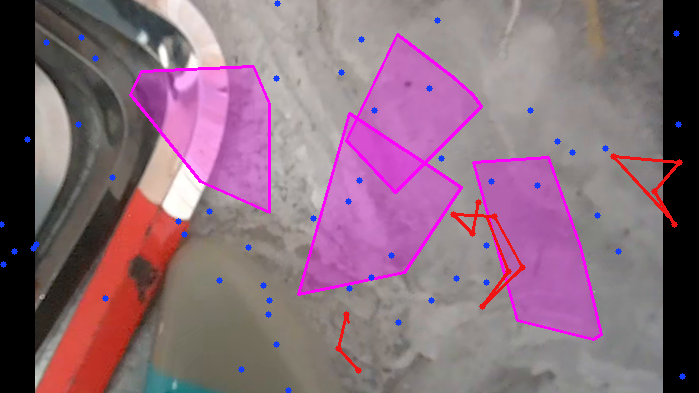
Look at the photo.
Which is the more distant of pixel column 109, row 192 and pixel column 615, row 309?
Pixel column 615, row 309
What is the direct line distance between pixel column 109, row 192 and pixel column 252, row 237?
1.0 inches
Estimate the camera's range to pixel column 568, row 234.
4.1 inches
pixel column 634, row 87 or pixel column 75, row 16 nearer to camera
Pixel column 75, row 16
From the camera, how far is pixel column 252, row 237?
3.7 inches
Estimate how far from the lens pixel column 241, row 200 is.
3.6 inches
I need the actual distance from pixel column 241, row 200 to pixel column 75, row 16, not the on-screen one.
1.6 inches
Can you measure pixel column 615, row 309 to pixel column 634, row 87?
1.4 inches
